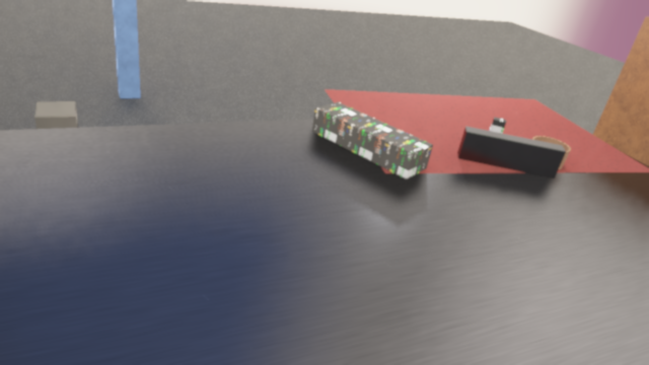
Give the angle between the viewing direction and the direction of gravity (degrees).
61 deg.
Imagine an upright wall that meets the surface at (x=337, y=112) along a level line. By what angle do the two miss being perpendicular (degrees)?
2 deg.
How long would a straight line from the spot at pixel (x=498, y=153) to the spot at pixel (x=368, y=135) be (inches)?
8.6 inches.
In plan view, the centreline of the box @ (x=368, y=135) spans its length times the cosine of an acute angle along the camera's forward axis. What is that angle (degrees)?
52 deg.
